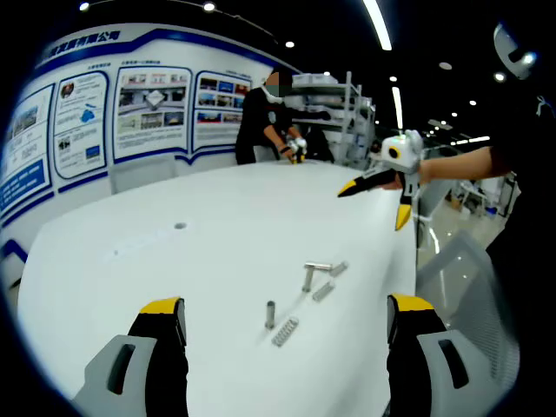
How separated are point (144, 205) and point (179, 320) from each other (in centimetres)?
70.5

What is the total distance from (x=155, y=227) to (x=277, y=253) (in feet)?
1.21

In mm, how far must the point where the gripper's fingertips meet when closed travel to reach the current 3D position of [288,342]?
163

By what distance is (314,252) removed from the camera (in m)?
0.43

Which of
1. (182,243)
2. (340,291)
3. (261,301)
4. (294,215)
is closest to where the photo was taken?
(261,301)

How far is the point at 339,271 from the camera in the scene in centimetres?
36.7

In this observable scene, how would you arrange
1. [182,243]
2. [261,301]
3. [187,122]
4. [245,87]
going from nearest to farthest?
[261,301], [182,243], [187,122], [245,87]

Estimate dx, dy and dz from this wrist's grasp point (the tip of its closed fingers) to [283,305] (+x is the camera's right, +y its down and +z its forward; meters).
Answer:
(-0.003, 0.096, 0.166)

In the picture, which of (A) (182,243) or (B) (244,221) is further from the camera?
(B) (244,221)

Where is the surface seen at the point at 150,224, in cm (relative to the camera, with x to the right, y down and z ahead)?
(-40.4, 3.5, 45.8)

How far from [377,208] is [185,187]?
2.915ft

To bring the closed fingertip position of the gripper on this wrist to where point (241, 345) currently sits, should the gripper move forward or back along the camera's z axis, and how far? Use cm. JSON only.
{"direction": "forward", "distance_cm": 8.9}

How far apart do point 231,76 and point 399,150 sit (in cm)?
267.5

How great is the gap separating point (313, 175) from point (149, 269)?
3.586ft

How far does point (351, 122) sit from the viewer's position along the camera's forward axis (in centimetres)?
240.5

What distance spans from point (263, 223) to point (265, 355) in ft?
1.25

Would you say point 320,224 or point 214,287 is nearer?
point 214,287

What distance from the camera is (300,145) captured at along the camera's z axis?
4.884ft

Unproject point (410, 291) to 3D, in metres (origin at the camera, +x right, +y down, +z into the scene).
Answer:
(0.273, 0.168, 0.300)

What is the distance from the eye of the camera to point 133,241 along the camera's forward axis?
0.37 metres

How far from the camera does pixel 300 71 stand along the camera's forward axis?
3.07 m

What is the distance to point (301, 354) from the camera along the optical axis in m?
0.20

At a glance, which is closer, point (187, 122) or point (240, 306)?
point (240, 306)

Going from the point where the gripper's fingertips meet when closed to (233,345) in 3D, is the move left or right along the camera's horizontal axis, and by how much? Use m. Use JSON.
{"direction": "left", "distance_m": 0.073}

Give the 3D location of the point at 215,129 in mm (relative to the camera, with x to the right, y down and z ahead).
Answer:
(-924, -1129, 2202)

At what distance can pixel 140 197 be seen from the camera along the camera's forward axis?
64.5 centimetres

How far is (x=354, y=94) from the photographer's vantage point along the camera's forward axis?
86.57 inches
